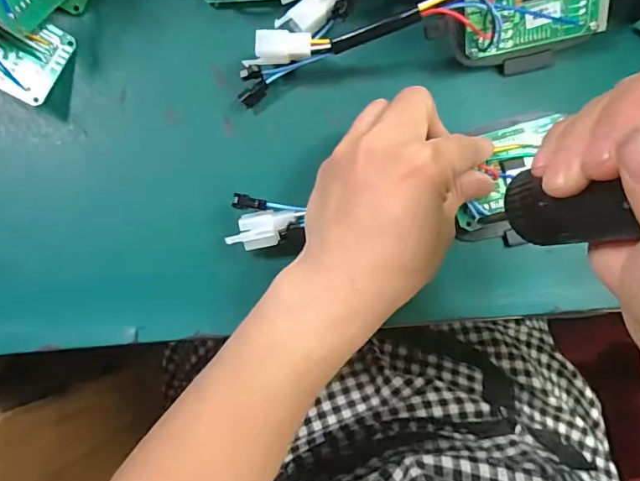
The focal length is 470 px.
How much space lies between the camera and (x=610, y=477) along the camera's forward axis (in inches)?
16.37

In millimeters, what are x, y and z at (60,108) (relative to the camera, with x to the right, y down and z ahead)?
(-149, -76, 259)

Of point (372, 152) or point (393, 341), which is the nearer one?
point (372, 152)

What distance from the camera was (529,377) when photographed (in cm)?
42.6

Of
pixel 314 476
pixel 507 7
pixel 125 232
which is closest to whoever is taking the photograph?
pixel 507 7

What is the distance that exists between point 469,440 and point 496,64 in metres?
0.26

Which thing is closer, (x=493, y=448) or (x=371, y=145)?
(x=371, y=145)

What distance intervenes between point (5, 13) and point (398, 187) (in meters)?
0.21

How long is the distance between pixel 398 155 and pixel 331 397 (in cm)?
27.3

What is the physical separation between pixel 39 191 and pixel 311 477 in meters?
0.26

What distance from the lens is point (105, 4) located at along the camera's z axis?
26.4 centimetres

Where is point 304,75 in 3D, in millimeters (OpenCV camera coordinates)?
(-9, -97, 263)

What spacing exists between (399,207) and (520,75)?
0.453 feet

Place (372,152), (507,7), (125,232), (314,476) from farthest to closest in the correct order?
1. (314,476)
2. (125,232)
3. (507,7)
4. (372,152)

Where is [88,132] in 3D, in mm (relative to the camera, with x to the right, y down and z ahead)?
(-135, -64, 264)

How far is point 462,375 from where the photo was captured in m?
0.43

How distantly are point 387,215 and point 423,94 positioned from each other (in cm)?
6.7

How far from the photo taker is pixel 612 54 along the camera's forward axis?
0.893ft

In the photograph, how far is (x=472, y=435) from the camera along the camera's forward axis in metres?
0.37

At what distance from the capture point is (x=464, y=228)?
0.26m

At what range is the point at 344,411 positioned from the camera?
1.341 ft

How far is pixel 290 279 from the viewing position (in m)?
0.22

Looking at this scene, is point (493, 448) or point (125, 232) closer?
point (125, 232)
